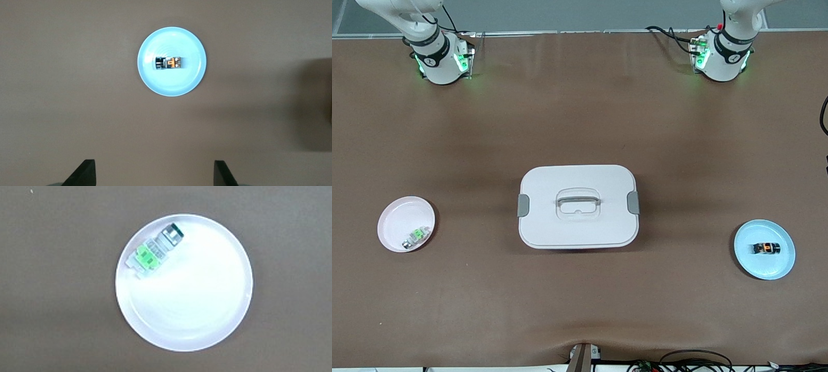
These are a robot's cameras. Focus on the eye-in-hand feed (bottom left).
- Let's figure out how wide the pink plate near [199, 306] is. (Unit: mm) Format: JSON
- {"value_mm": 185}
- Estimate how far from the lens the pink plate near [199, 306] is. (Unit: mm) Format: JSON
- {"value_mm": 612}
